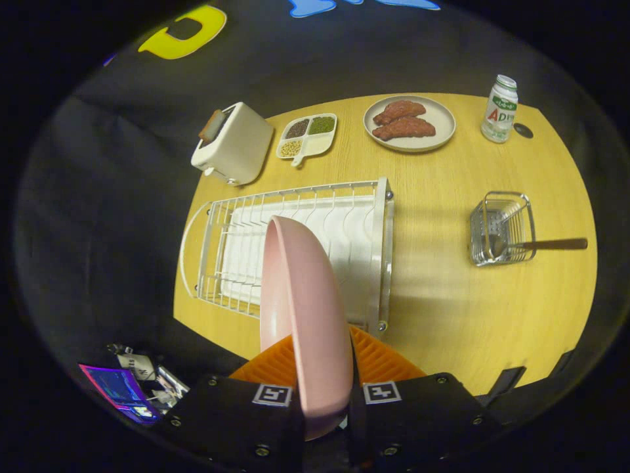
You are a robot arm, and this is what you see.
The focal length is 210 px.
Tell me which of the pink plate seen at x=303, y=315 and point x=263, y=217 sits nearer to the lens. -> The pink plate seen at x=303, y=315.
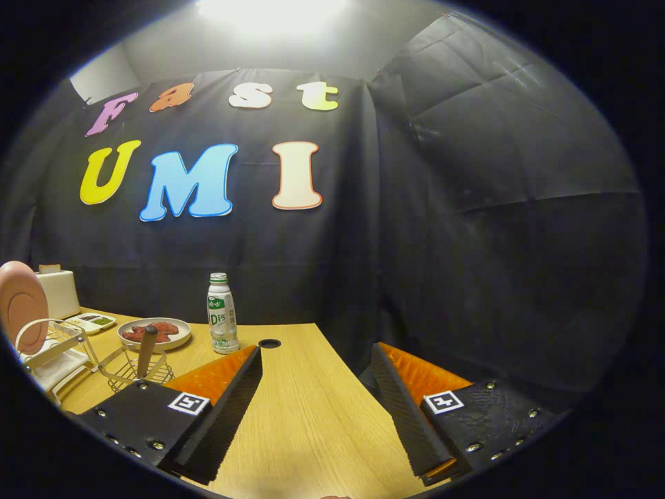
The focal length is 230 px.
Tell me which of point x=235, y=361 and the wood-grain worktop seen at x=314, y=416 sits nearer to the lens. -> Point x=235, y=361.
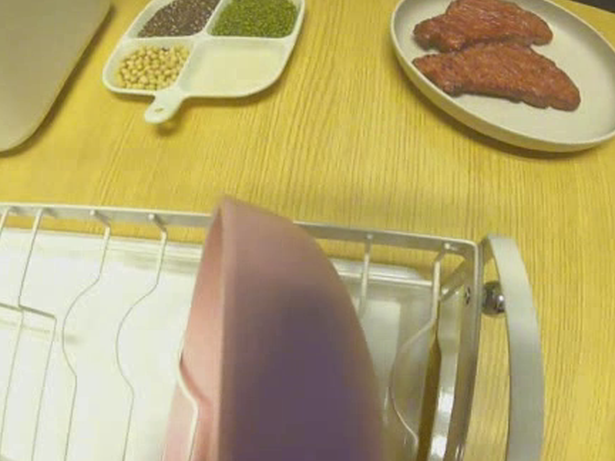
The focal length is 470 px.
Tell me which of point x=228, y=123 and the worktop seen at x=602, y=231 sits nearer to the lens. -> The worktop seen at x=602, y=231.
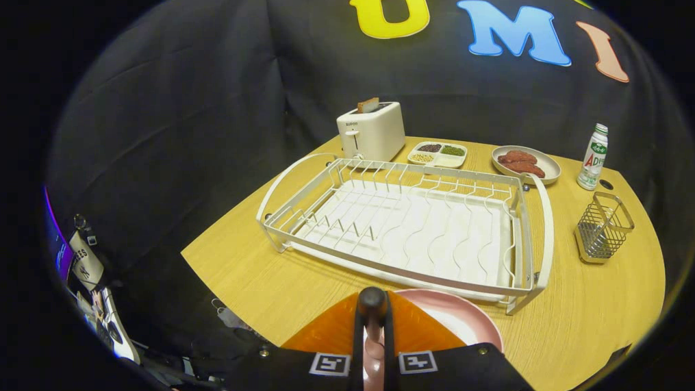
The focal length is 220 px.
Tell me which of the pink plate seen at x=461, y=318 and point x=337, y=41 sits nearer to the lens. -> The pink plate seen at x=461, y=318.
